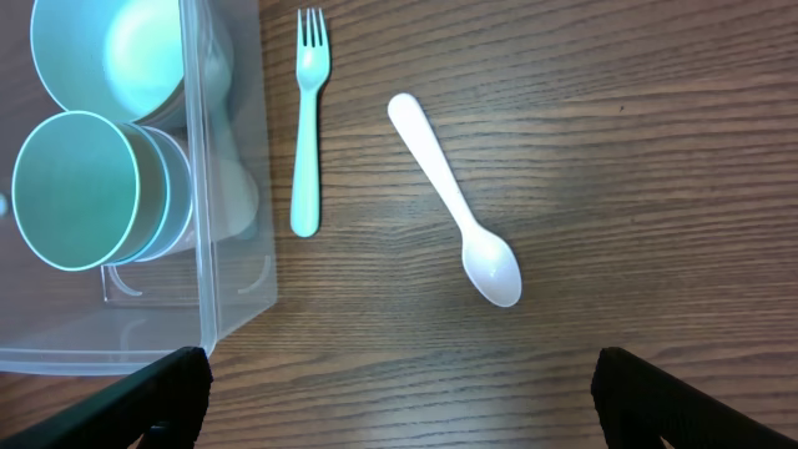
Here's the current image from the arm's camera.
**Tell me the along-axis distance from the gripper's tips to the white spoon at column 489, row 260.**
16 cm.

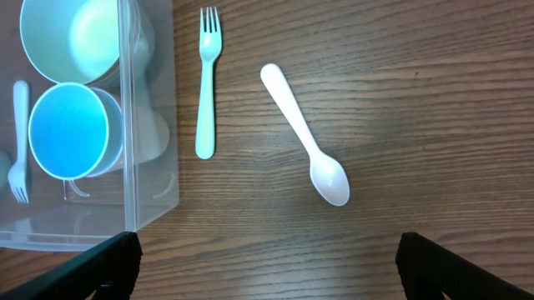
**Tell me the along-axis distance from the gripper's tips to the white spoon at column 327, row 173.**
16 cm.

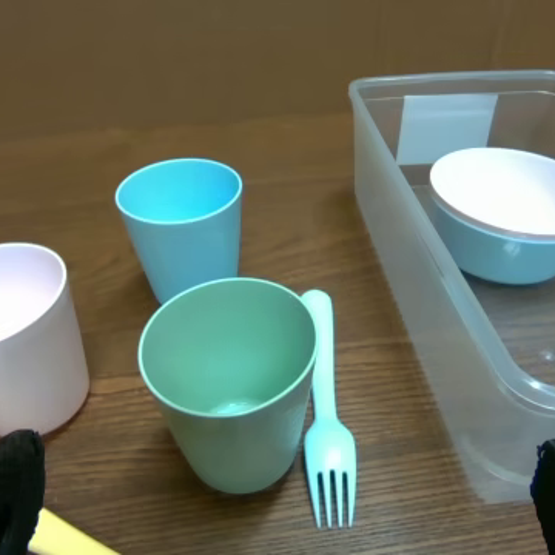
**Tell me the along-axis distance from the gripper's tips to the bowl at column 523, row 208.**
29 cm.

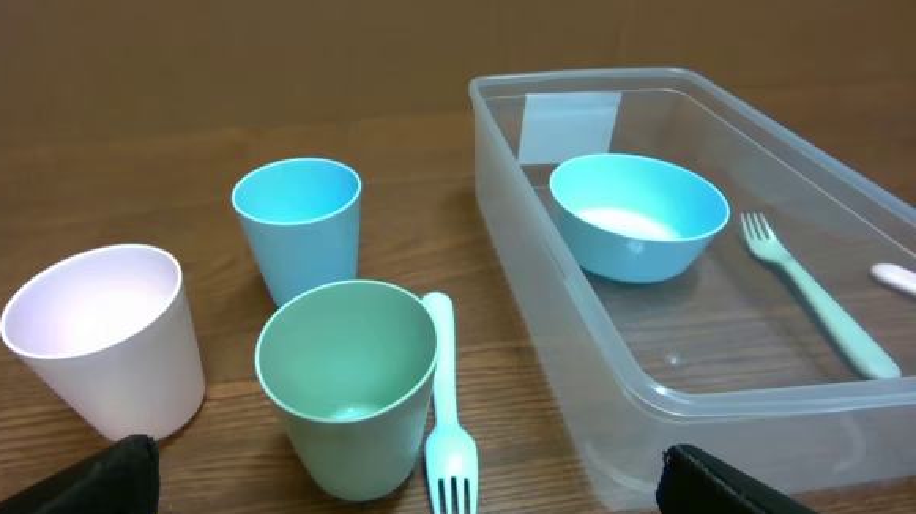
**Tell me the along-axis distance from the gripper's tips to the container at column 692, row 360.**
19 cm.

